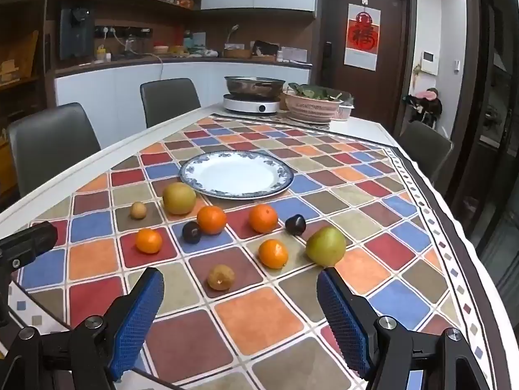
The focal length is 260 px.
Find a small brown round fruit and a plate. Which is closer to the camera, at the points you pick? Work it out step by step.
Small brown round fruit: pixel (221, 277), depth ≈ 25.2 cm
Plate: pixel (219, 174), depth ≈ 50.0 cm
Depths: 25.2 < 50.0
Closer to the camera: small brown round fruit
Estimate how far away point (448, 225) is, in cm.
38.4
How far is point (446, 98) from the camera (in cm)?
151.3
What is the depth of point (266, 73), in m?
1.99
